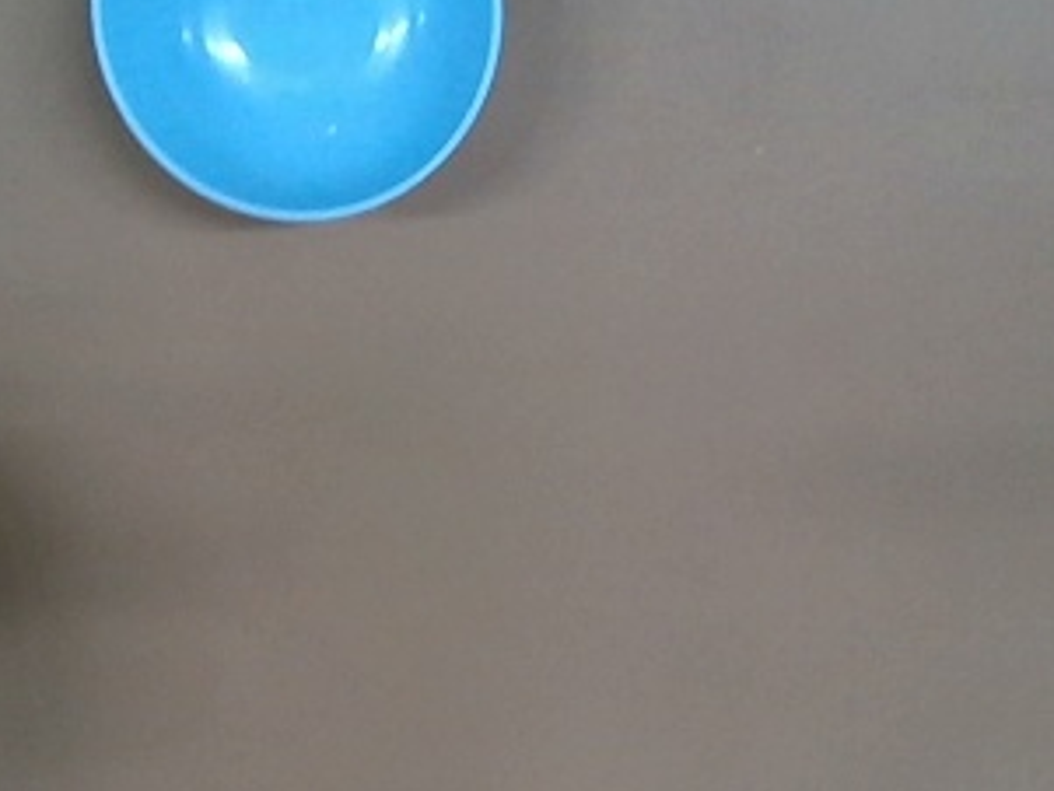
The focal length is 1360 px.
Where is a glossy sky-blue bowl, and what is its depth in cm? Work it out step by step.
Position in the image: (299, 1)
Edge pixels: (92, 8), (502, 8)
Size in pixels = 502 - 92 = 410 px
True size ≈ 13.6 cm
Distance from the camera = focal length * true size / size in pixels = 1360 * 13.6 / 410 = 45.1 cm
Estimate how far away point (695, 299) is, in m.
0.54
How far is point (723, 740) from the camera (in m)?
0.60
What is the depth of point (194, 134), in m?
0.47
